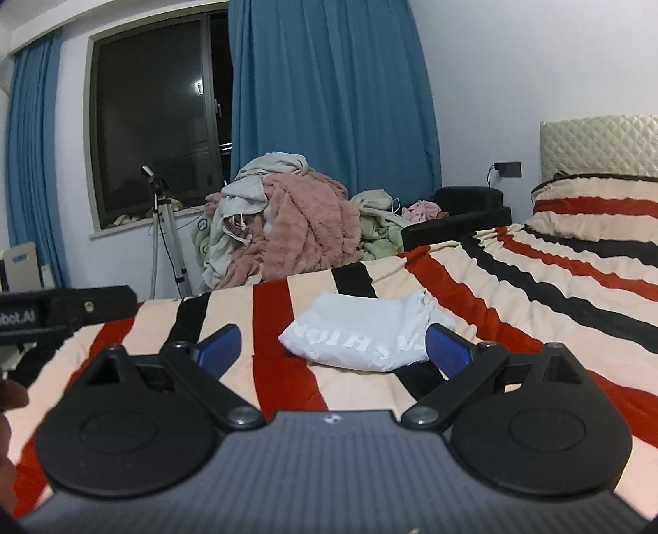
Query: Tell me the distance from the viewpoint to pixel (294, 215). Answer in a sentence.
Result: The camera is 4.2 feet from pixel (294, 215).
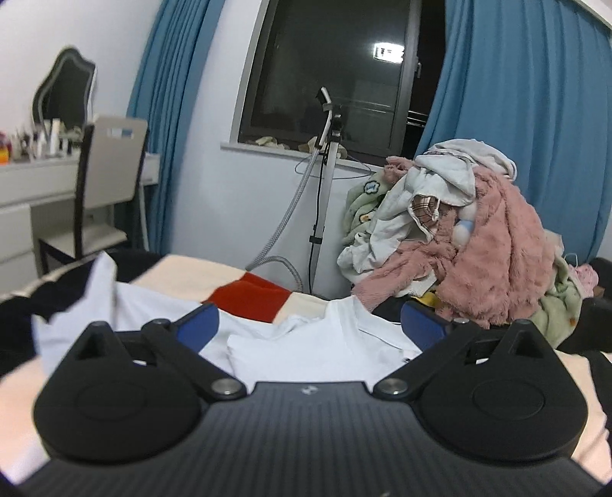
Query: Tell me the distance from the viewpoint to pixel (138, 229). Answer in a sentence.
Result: The camera is 4.3 feet from pixel (138, 229).
